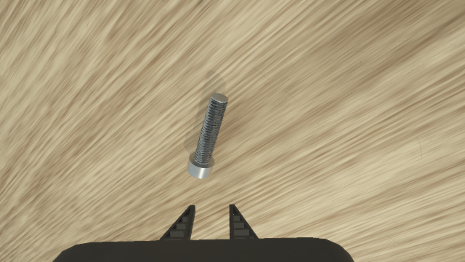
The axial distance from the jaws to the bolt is 3.5 inches.
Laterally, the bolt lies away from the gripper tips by 0.3 inches to the left.
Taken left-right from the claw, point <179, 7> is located 1.1 inches to the left.
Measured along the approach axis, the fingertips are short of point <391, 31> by 2.3 inches.
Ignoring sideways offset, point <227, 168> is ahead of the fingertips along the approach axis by 4.4 inches.
